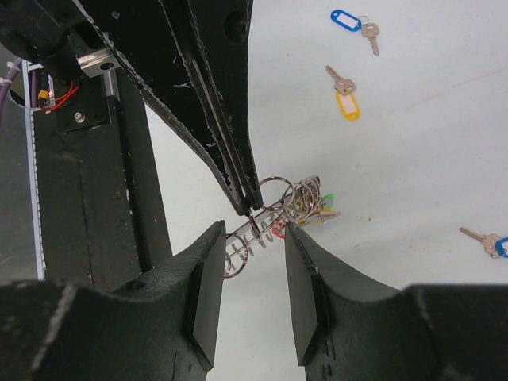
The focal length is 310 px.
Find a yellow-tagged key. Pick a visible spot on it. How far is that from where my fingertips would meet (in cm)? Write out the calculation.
Where the fingertips would meet: pixel (255, 227), depth ≈ 14.9 cm
Yellow-tagged key: pixel (348, 103), depth ≈ 41.9 cm
Ahead = object depth − fingertip depth = 41.9 − 14.9 = 27.0 cm
Right of the fingertips ≈ 12.4 cm
Down from the fingertips ≈ -13.7 cm
Total distance = √(ahead² + right² + down²) = √(27.0² + 12.4² + (-13.7)²) = 32.7 cm
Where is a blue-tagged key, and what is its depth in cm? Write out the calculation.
Location: (346, 20)
Opposite edges: (331, 13), (359, 27)
Apparent span = √((359 − 331)² + (27 − 13)²) = 31 px
Real span ≈ 4.7 cm
Distance from the camera = focal length × real span ÷ apparent span = 310 × 4.7 ÷ 31 = 47.0 cm
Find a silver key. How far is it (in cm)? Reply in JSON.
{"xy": [344, 86], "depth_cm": 42.4}
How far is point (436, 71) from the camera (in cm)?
42.5
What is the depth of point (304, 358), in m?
0.09
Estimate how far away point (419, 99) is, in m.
0.42
